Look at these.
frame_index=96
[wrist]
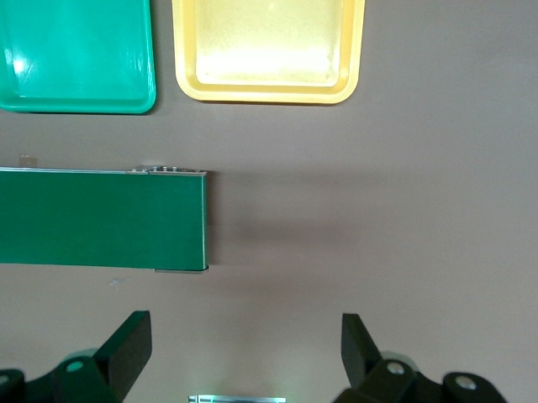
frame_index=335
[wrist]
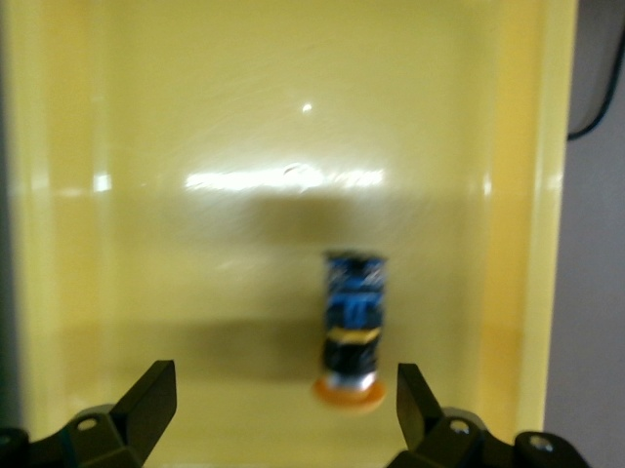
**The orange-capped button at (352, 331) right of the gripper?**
Yes.

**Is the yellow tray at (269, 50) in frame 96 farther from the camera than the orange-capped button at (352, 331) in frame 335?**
Yes.

